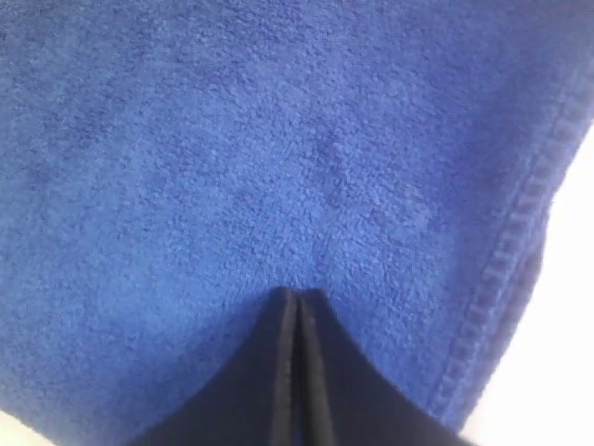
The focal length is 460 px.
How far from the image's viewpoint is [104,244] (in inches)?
4.65

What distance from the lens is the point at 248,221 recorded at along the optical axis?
114 millimetres

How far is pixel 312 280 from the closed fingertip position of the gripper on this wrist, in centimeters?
1.7

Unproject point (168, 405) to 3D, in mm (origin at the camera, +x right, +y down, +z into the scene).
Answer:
(-32, 51, 117)

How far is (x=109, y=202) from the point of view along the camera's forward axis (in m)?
0.118

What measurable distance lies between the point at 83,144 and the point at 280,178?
0.170 ft

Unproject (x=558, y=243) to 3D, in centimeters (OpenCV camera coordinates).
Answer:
(6.6, 1.0, 11.7)

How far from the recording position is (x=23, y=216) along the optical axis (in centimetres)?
12.0

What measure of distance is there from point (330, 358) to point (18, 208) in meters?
0.091

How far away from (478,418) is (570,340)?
0.030 m

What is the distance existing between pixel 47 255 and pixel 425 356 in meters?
0.097

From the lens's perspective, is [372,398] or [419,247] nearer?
[372,398]

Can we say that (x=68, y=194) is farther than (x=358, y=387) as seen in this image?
Yes

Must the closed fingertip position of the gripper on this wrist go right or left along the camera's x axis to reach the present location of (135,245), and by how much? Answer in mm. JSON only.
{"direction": "left", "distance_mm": 40}

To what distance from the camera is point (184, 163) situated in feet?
0.382

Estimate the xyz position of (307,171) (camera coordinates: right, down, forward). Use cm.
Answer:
(0.3, -0.8, 11.2)

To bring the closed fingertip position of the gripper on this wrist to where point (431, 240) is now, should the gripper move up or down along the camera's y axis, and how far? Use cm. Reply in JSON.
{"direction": "up", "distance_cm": 2.3}

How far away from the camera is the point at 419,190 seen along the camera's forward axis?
109 millimetres

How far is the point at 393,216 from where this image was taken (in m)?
0.109

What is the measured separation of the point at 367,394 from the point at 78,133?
9.5cm

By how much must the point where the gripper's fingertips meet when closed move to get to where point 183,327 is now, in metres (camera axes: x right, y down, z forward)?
(-0.028, -0.001, -0.005)

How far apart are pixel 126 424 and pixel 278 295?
52mm

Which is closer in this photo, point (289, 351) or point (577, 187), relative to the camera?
point (289, 351)

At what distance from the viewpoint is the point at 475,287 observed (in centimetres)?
10.6

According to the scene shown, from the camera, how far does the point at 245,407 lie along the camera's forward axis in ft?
0.221
